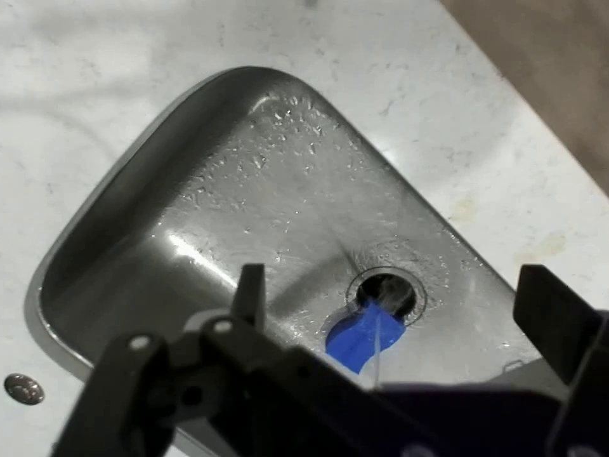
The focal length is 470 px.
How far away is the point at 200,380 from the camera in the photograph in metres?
0.113

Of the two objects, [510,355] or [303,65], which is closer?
[303,65]

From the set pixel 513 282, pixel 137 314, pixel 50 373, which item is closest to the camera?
pixel 513 282

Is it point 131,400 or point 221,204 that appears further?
point 221,204

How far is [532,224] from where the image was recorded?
0.360 m

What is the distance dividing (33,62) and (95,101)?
5.2 cm

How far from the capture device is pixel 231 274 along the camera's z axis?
709 mm

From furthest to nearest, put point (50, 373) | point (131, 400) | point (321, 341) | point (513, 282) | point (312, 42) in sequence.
1. point (321, 341)
2. point (50, 373)
3. point (513, 282)
4. point (312, 42)
5. point (131, 400)

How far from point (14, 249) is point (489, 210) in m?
0.423

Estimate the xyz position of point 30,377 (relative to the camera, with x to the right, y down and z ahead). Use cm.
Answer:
(-30.6, 16.7, 51.8)

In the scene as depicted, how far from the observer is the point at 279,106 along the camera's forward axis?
1.946ft

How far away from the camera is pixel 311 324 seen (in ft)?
2.482

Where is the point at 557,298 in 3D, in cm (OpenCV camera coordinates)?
(7.3, 2.0, 13.6)

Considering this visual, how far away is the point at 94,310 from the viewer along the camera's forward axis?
560 mm

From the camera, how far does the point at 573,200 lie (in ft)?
1.140

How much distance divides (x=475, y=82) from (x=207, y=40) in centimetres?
18.9

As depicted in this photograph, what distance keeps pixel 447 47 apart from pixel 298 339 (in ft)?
1.832

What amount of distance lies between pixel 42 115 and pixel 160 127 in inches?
3.65

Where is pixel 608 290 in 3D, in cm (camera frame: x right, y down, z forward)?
(24.4, 5.0, 37.6)

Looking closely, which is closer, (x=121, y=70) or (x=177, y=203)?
(x=121, y=70)

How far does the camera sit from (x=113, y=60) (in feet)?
1.136

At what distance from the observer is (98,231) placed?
1.749 ft

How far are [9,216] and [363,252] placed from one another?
1.451ft
